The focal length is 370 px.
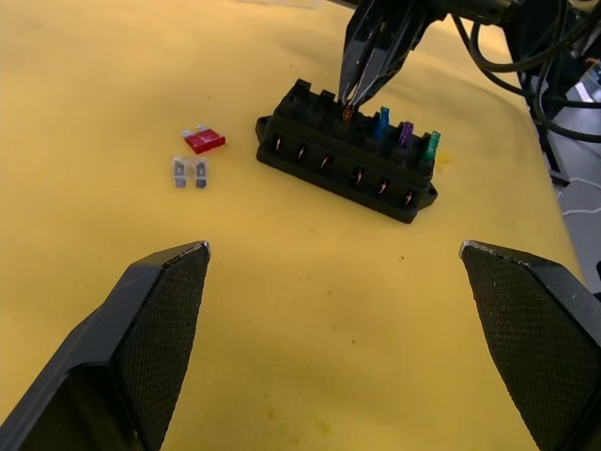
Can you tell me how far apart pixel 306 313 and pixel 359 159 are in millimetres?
85

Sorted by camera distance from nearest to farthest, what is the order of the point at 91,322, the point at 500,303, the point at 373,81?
the point at 91,322
the point at 500,303
the point at 373,81

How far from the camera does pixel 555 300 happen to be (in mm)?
66

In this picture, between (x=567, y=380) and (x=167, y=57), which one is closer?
(x=567, y=380)

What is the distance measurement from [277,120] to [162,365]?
14.9 centimetres

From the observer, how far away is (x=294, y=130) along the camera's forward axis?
19.7 cm

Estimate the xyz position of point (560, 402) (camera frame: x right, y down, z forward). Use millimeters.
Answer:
(47, 32, 64)

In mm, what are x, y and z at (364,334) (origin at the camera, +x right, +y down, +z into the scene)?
(29, 49, 158)

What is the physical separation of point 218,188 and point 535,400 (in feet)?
0.532

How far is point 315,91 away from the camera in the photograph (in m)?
0.276

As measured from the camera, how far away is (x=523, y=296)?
74 mm

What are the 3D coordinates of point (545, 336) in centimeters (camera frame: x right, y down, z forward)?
(4.6, 2.2, 6.8)

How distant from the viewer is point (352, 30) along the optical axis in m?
0.196

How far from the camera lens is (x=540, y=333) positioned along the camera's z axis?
69 millimetres

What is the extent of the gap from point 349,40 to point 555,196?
0.192 metres

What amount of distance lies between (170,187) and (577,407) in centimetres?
17.7

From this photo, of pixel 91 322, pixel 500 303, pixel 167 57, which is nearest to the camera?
pixel 91 322

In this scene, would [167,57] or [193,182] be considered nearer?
[193,182]

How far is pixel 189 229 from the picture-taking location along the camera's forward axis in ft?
0.571

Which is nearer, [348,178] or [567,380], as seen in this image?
[567,380]

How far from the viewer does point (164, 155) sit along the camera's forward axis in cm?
20.2

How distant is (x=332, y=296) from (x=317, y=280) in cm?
1.0

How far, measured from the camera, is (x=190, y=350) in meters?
0.087
